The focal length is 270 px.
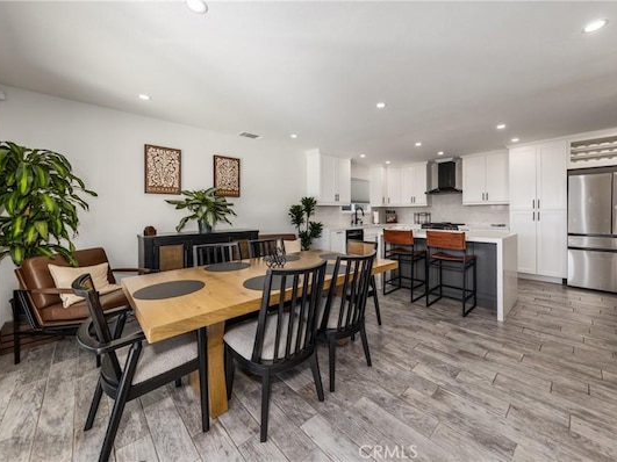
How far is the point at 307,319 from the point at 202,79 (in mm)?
2387

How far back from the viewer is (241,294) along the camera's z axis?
1644mm

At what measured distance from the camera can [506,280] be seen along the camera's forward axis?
10.1 feet

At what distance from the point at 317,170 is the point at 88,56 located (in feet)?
11.9

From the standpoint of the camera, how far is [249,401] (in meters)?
1.82

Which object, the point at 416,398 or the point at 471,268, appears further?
the point at 471,268

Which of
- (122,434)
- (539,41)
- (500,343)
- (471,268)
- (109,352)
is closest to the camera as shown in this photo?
(109,352)

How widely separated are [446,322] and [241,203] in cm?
343

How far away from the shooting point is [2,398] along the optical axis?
192 cm

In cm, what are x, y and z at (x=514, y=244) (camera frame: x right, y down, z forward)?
(263, 17, 338)

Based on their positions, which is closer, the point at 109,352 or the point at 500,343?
the point at 109,352

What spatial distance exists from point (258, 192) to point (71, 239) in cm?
252

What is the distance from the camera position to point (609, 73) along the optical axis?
2.35 metres

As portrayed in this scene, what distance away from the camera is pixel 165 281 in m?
2.02

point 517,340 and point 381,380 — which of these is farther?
point 517,340

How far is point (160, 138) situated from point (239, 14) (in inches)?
102

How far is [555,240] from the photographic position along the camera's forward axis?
4.37 metres

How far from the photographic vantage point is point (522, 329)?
9.06 ft

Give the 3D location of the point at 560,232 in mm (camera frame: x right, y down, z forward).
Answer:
(4156, 29, 4321)

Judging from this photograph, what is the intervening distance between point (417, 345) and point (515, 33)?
2.55 meters

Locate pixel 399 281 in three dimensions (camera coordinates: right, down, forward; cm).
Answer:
(146, 81, 432)

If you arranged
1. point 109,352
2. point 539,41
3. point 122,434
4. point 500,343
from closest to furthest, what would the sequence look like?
1. point 109,352
2. point 122,434
3. point 539,41
4. point 500,343

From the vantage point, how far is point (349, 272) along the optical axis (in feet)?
6.19
